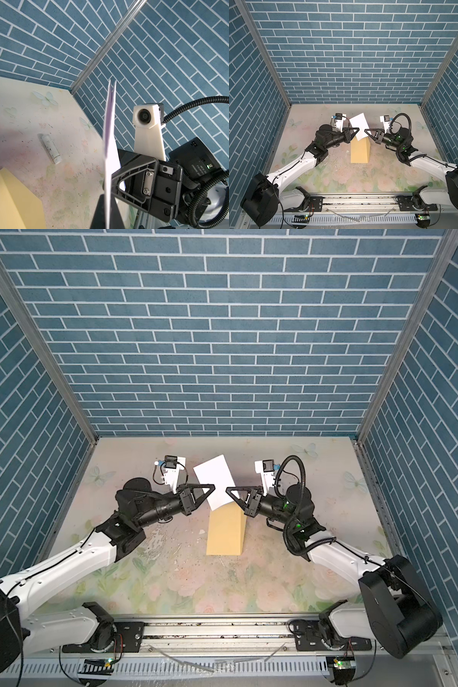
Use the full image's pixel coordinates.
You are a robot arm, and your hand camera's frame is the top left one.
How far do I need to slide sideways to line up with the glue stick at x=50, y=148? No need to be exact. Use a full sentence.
The left-right offset of the glue stick at x=50, y=148 with respect to the end effector is 17 cm left.
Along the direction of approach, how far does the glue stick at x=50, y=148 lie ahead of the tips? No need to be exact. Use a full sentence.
Counting only the direction the gripper points, the glue stick at x=50, y=148 is ahead of the jaw tips by 28 cm.
